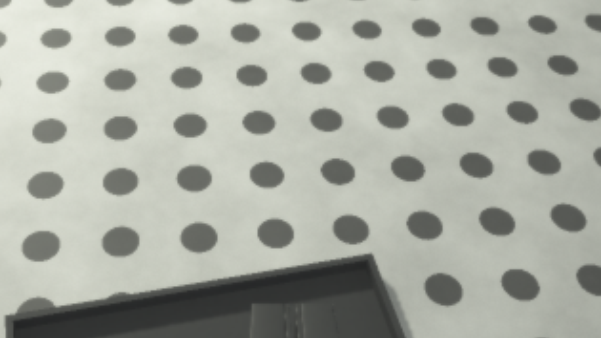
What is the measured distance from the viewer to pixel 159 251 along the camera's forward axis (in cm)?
51.5

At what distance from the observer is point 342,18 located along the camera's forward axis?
668 mm

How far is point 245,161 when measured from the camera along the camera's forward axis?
1.857 feet

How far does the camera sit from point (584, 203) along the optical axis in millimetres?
569

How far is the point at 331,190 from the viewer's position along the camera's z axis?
55.7 centimetres

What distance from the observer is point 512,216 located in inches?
21.92

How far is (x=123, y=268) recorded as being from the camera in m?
0.505

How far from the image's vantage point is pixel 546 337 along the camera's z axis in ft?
1.649

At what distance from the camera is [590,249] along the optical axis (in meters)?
0.546
